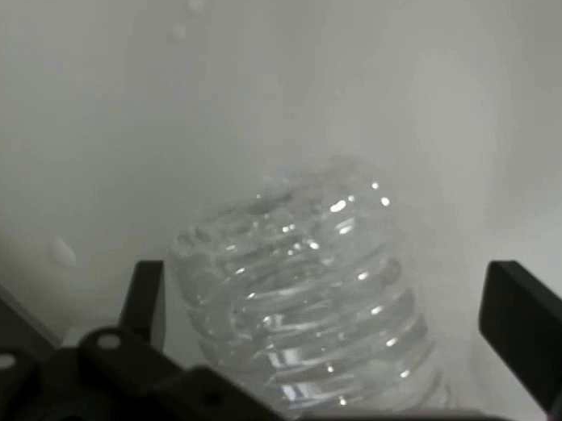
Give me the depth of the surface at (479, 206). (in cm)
18.8

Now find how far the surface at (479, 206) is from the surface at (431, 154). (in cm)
2.1

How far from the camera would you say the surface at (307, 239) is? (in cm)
20.1

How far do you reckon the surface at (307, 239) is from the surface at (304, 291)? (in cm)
1.8

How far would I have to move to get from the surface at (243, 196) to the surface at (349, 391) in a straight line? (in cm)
7.6

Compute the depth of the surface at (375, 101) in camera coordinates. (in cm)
18.5

